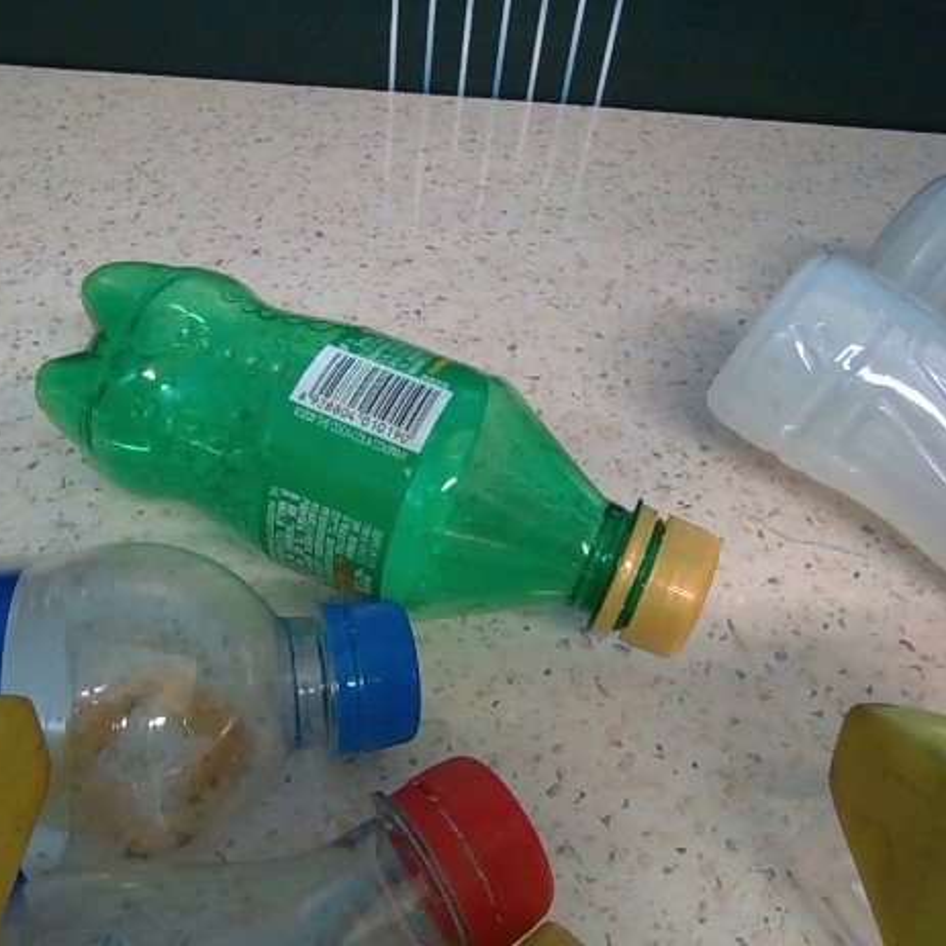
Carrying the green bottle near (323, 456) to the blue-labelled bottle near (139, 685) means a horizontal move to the left in the frame.
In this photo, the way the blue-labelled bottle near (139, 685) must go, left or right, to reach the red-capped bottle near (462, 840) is right.
